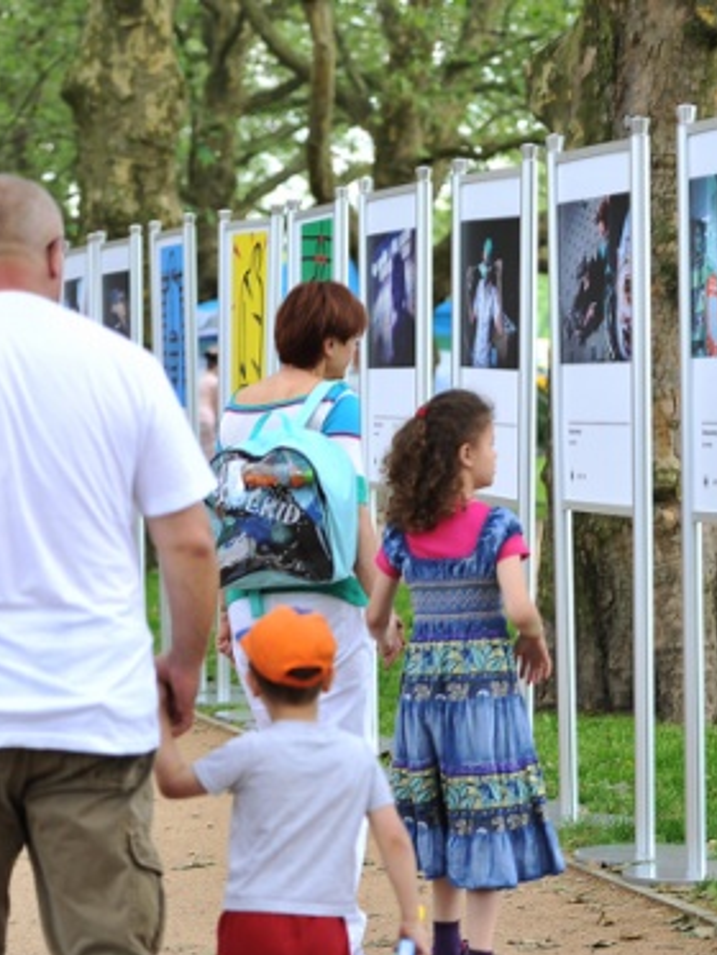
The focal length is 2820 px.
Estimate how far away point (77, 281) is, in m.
16.914
